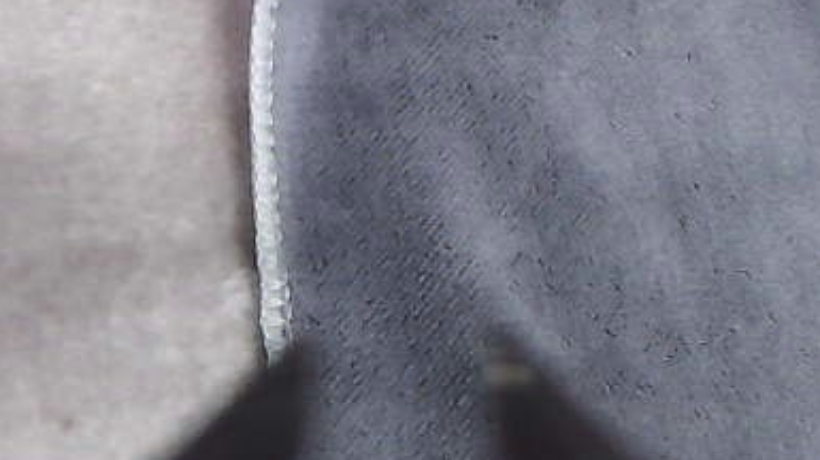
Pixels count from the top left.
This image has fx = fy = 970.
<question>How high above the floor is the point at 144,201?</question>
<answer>Its height is 0.0 cm.</answer>
